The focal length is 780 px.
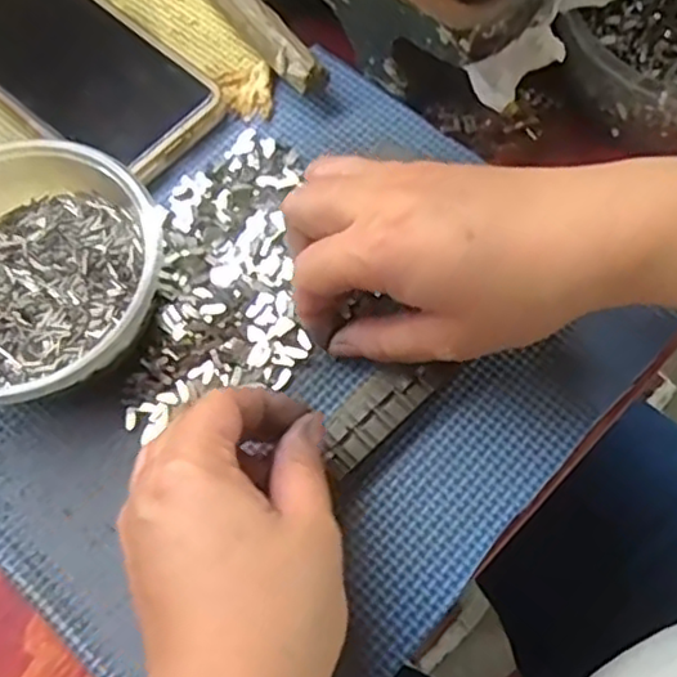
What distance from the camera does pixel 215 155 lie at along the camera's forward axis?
1.273 feet

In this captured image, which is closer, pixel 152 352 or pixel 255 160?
pixel 152 352

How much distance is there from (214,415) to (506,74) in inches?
8.56

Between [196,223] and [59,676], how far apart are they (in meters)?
0.199

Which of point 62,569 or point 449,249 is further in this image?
point 62,569

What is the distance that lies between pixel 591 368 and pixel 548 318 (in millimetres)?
67

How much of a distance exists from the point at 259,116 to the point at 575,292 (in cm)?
19.8

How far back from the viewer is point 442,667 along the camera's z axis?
0.967m

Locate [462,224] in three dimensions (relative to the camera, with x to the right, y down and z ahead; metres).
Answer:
(0.042, -0.038, 0.267)

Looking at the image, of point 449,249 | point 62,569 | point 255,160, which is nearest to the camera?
point 449,249

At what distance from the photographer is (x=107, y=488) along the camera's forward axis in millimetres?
321

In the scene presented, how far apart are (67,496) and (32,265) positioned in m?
0.100

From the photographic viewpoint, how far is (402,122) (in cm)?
39.1

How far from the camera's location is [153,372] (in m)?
0.335

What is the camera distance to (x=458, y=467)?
0.316 meters

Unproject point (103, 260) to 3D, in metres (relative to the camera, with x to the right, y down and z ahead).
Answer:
(-0.098, -0.032, 0.335)

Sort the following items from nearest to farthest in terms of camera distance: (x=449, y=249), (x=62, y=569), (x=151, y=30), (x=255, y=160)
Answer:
(x=449, y=249), (x=62, y=569), (x=255, y=160), (x=151, y=30)

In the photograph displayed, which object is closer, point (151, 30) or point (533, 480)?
point (533, 480)

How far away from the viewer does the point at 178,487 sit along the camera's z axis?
0.232 meters

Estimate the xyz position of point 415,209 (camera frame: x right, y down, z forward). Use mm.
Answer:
(27, -45, 274)

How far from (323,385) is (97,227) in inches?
4.63

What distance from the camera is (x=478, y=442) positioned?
31.8 centimetres

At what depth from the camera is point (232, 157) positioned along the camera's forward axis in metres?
0.383
